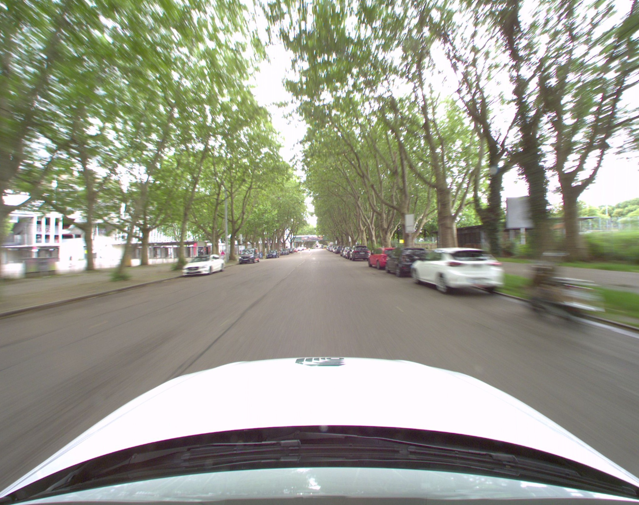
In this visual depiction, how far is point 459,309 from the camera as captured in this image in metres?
6.98

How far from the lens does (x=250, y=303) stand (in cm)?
827

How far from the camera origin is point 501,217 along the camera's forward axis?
931 inches

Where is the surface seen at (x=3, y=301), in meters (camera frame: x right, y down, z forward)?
(-11.10, 1.68, 10.36)

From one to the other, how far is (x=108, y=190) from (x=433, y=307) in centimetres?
3928

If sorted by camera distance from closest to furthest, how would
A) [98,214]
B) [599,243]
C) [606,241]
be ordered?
1. [599,243]
2. [606,241]
3. [98,214]

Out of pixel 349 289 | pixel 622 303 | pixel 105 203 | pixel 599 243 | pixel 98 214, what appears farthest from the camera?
pixel 105 203

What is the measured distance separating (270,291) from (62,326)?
18.6 ft

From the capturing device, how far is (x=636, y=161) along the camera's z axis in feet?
62.4

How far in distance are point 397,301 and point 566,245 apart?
14.8 meters

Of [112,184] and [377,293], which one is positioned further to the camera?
[112,184]

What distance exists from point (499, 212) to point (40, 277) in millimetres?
33749

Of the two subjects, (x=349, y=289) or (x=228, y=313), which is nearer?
(x=228, y=313)

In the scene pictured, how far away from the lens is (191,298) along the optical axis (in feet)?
33.0

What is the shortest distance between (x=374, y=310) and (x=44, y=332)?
7.10 metres

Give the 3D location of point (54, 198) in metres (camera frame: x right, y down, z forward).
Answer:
(-24.32, -4.86, 26.85)

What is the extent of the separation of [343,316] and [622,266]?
1413 cm

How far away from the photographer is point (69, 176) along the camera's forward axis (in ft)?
98.6

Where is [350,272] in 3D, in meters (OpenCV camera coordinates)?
(1.82, 1.14, 17.44)

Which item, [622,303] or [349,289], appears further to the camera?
[349,289]

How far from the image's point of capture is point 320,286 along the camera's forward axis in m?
11.5

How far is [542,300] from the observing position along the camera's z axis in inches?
234

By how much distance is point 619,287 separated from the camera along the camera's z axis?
837cm
